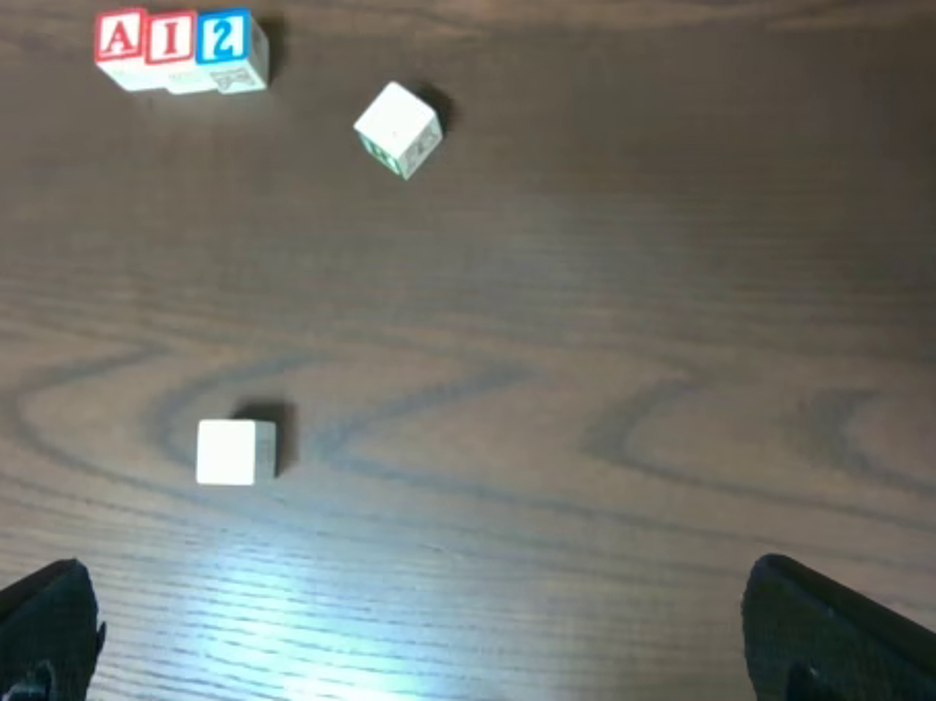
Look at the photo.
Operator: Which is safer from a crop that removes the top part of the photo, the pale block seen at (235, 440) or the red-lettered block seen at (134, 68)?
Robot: the pale block
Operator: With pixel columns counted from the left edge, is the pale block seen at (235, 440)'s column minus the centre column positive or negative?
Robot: negative
